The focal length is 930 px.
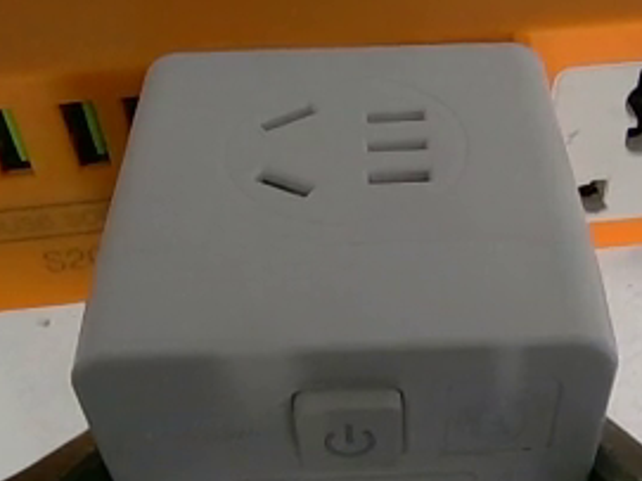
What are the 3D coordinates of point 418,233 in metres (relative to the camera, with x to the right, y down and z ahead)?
(0.011, -0.001, 0.105)

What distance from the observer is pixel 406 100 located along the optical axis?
0.12 m

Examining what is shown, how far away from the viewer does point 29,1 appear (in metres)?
0.16

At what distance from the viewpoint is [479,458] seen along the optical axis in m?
0.11

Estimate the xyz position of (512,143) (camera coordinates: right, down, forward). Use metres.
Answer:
(0.024, -0.012, 0.115)

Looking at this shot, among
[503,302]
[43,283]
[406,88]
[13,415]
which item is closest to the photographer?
[503,302]

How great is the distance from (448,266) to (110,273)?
0.04 metres

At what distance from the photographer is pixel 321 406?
100 mm

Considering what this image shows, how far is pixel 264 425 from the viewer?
0.340ft

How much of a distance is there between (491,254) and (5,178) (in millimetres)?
86

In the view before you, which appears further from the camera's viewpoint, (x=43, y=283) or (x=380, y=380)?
(x=43, y=283)

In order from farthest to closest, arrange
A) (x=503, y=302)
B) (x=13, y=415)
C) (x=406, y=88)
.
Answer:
1. (x=13, y=415)
2. (x=406, y=88)
3. (x=503, y=302)

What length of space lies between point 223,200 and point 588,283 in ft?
0.14

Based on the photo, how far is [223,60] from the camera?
13.2 centimetres

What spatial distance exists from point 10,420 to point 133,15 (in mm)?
133

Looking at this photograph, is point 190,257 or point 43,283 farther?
point 43,283

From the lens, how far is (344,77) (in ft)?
0.41

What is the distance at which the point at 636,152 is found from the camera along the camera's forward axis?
0.16 m

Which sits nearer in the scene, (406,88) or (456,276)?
(456,276)

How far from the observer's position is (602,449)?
11.3 cm

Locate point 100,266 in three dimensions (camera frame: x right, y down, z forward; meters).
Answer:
(-0.025, 0.003, 0.108)

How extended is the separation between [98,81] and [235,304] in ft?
0.19
